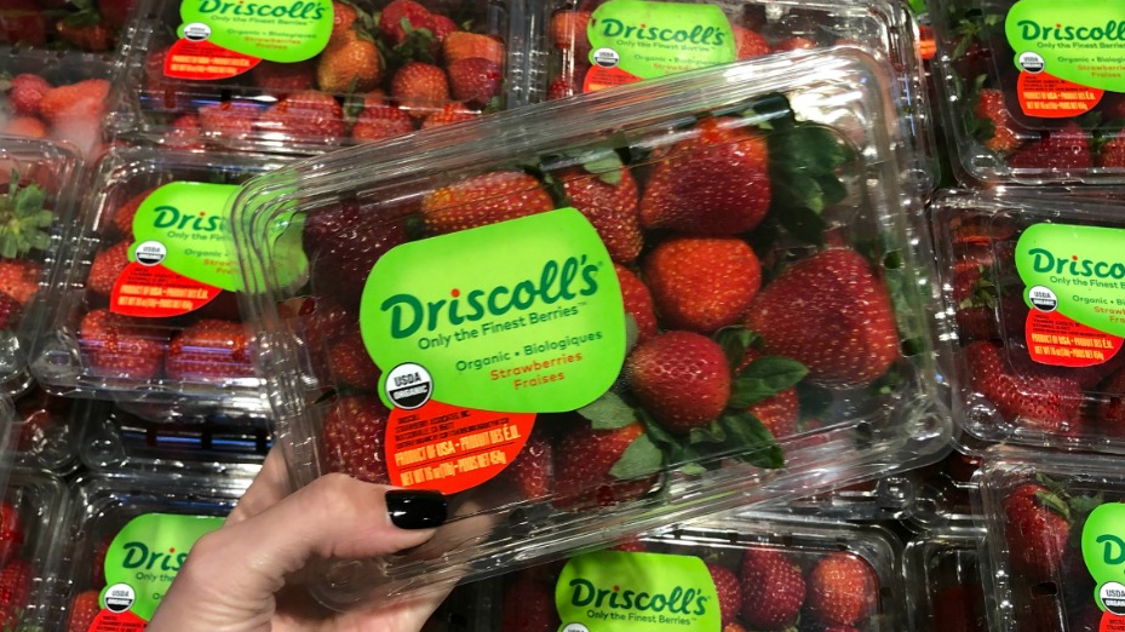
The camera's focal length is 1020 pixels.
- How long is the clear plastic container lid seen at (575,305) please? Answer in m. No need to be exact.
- 0.18 m
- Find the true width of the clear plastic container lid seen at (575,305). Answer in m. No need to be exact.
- 0.12 m
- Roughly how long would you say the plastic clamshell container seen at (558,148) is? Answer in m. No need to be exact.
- 0.18 m
